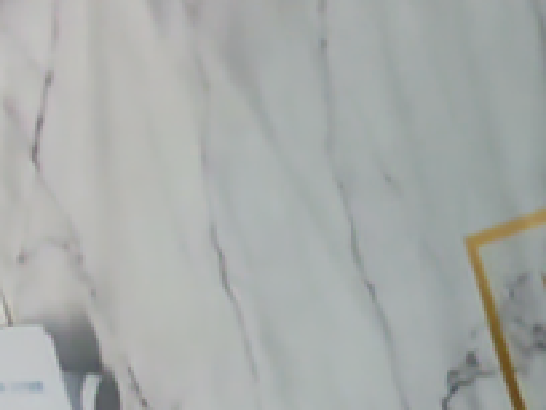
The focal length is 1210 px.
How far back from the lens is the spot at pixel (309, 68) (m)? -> 0.514m.
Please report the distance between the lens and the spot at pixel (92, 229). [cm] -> 64.7cm.
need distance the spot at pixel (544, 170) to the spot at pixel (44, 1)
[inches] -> 11.9in.
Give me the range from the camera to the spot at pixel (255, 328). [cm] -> 57.3cm.
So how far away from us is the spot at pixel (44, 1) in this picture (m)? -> 0.634m.
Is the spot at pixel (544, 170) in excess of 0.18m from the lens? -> Yes.
